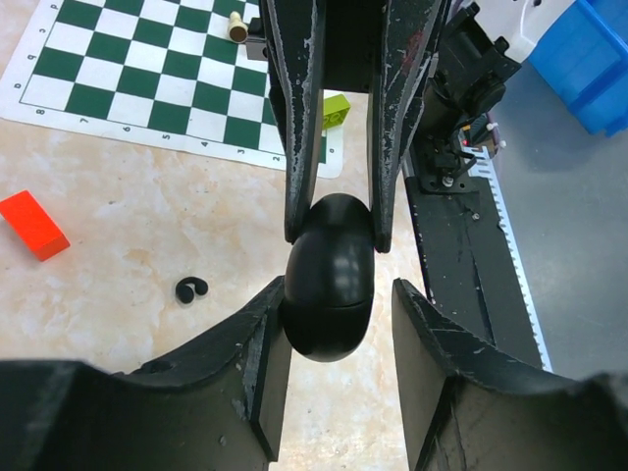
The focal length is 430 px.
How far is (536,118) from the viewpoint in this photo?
0.600 m

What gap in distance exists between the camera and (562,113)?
0.620 m

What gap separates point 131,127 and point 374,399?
1.148 feet

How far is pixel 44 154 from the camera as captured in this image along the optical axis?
0.396 m

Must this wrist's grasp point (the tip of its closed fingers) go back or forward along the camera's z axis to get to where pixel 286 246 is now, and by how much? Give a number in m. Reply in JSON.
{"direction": "forward", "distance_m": 0.270}

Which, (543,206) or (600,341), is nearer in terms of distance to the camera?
(600,341)

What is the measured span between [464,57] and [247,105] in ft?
0.770

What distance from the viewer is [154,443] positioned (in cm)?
4.7

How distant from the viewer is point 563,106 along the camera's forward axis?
2.064 feet

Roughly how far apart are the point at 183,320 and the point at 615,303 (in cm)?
49.6

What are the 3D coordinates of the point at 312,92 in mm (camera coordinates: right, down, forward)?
(0, -43, 127)

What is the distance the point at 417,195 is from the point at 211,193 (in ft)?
0.751

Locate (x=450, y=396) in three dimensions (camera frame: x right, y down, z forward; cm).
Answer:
(2.1, 2.5, 6.5)

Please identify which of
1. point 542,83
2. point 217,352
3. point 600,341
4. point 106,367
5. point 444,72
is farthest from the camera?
point 542,83

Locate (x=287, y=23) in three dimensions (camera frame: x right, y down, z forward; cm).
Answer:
(-0.7, -6.1, 12.3)

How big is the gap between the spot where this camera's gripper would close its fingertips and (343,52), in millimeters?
92

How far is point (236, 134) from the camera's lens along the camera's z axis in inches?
18.01

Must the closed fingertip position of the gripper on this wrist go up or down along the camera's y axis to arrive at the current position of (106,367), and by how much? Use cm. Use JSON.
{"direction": "down", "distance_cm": 8.3}

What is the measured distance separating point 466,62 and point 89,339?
0.420m

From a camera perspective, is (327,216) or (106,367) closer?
(327,216)

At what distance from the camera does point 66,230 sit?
37.3 cm

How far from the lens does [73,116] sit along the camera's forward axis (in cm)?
41.7

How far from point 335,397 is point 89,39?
44.0 centimetres

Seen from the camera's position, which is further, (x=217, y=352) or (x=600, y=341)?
(x=600, y=341)

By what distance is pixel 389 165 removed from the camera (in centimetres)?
12.6

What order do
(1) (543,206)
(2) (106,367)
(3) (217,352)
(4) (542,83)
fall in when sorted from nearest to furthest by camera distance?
(3) (217,352) → (2) (106,367) → (1) (543,206) → (4) (542,83)

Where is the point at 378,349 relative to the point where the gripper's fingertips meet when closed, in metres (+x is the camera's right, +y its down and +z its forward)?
(0.052, 0.089, 0.251)
